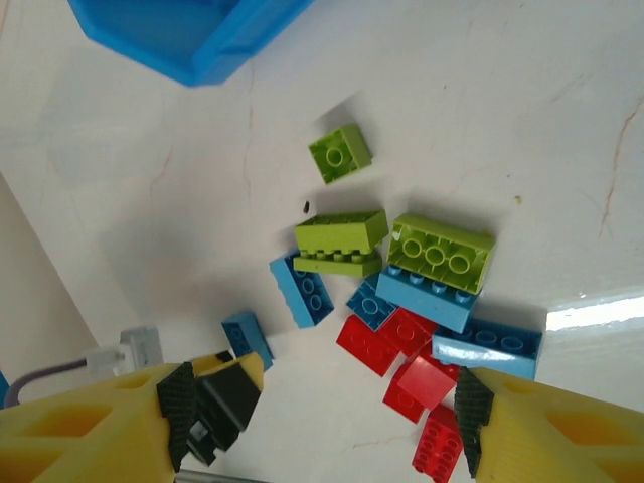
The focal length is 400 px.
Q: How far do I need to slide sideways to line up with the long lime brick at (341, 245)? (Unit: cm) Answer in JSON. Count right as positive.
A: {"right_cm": 1.2}
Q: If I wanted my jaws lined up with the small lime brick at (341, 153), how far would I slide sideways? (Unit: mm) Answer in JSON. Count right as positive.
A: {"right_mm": 11}
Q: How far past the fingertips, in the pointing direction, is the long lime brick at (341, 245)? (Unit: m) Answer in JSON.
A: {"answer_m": 0.184}
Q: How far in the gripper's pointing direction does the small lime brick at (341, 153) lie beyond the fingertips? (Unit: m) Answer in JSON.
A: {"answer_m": 0.197}
